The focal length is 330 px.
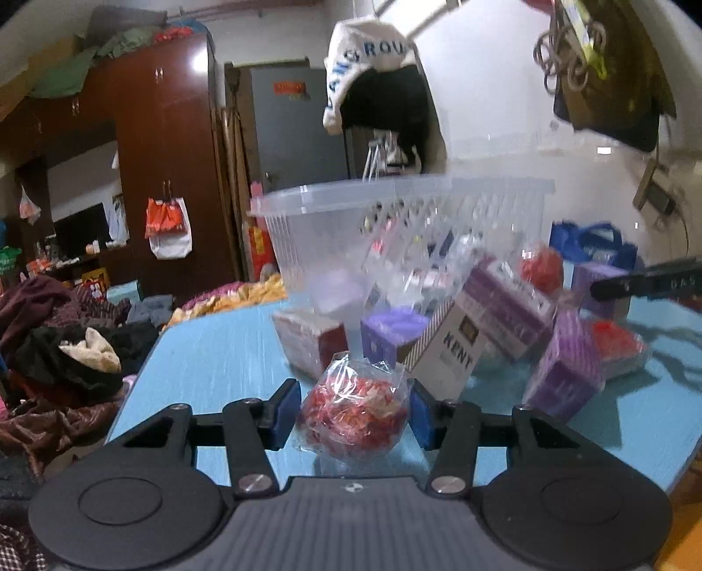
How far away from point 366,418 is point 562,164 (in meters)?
0.962

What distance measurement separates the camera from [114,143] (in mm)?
2043

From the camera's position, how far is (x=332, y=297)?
228 mm

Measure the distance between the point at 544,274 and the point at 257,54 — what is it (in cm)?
322.3

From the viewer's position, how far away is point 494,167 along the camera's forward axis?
1010mm

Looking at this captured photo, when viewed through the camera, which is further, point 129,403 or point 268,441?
point 129,403

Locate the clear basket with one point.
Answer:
[395,219]

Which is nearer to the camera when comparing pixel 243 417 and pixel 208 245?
pixel 243 417

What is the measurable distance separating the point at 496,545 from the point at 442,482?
0.068ft

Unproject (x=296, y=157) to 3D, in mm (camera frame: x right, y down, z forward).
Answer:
(-458, -1300, 2502)

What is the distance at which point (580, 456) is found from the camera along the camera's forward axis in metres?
0.061

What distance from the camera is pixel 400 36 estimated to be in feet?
3.780

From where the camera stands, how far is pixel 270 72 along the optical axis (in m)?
2.162

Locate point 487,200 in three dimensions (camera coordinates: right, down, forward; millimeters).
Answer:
(110, -90, 235)

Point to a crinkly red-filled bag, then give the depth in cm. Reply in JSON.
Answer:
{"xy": [353, 413], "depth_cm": 12.1}

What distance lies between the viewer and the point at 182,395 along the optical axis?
0.737 ft

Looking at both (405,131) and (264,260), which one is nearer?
(405,131)

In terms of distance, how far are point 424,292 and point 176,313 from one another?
3.847ft

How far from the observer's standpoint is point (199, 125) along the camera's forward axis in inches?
75.45
